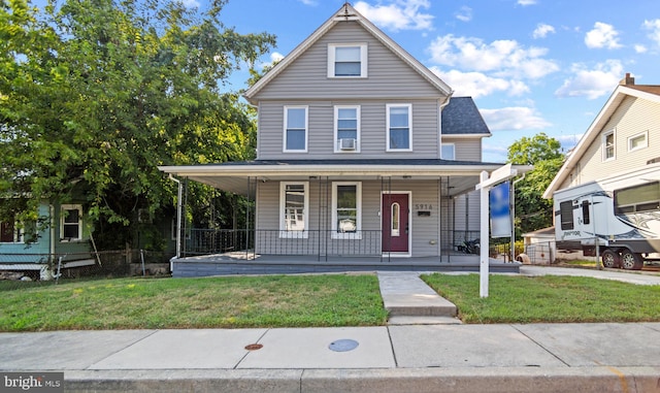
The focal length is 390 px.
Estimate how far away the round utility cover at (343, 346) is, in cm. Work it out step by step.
Endpoints: (328, 345), (358, 345)
Physical span ~ 35.2 cm
Span in pixels = 358 - 328 = 30 px
Depth = focal length * physical span / span in pixels = 390 * 35.2 / 30 = 457.6 cm
